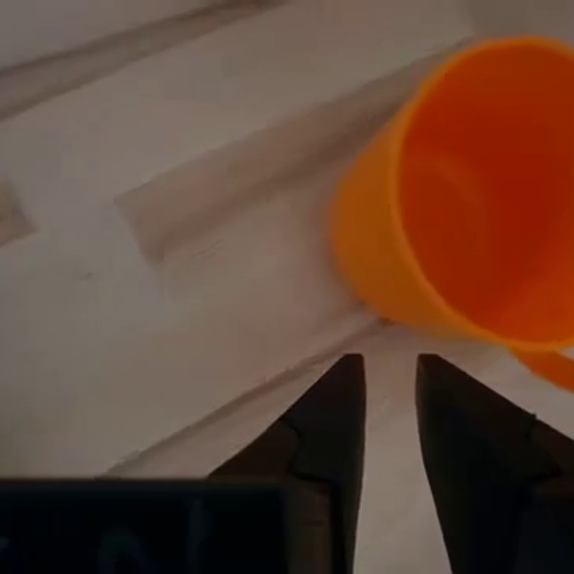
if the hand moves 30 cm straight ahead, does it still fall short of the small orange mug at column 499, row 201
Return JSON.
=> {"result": false}
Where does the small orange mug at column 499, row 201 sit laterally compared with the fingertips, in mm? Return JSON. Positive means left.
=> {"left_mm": -53}
